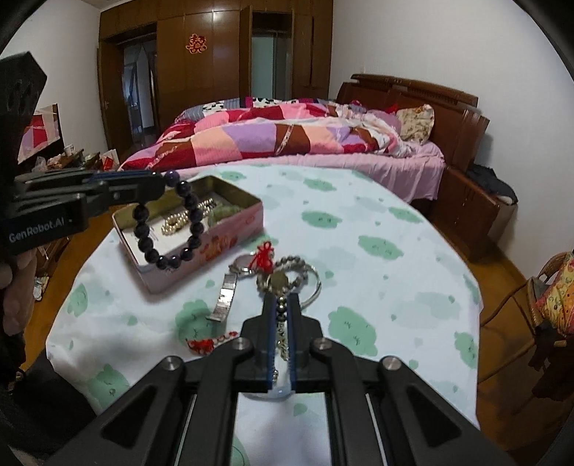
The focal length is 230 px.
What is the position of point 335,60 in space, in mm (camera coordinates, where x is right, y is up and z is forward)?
(796, 2769, 2765)

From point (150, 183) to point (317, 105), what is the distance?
1.634 m

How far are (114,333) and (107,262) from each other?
0.430 ft

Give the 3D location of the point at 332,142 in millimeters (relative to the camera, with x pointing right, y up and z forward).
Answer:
(249, 492, 1138)

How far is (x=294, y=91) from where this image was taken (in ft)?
9.797

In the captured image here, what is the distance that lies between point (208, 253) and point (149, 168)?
0.841 meters

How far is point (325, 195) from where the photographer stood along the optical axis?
1.420 ft

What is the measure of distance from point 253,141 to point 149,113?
4.525 meters

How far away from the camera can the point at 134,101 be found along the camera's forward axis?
3232mm

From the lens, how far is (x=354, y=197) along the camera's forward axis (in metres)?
0.429

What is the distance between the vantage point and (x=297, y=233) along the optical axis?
0.343 metres

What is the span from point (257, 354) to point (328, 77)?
4.017m

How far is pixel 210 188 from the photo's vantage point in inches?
16.24

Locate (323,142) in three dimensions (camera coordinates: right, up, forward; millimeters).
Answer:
(196, 477, 1113)

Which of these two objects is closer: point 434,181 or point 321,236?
point 321,236

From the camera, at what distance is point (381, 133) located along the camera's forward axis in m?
1.265

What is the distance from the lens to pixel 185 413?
0.161ft

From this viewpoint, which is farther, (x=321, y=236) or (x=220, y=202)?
(x=220, y=202)

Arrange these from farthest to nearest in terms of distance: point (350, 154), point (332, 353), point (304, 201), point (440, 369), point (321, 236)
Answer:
point (350, 154)
point (304, 201)
point (321, 236)
point (440, 369)
point (332, 353)

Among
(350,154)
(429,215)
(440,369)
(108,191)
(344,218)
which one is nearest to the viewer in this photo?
(108,191)

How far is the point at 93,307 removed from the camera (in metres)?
0.191

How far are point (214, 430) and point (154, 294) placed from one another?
24.2 centimetres

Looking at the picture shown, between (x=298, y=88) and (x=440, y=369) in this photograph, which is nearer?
(x=440, y=369)
